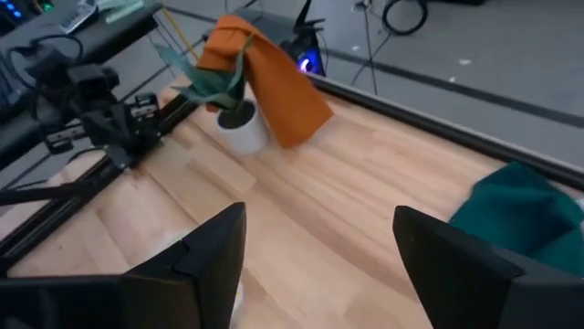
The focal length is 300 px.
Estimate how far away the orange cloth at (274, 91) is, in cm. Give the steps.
Physical size: about 25.1 cm
Endpoints: (212, 32), (315, 130)
Size in the image = sqrt((315 - 212)^2 + (130 - 32)^2) = 142 px
Depth = focal length * physical size / size in the image = 300 * 25.1 / 142 = 53.0 cm
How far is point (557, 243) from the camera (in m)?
0.329
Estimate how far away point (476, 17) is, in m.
1.970
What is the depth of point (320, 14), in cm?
252.7
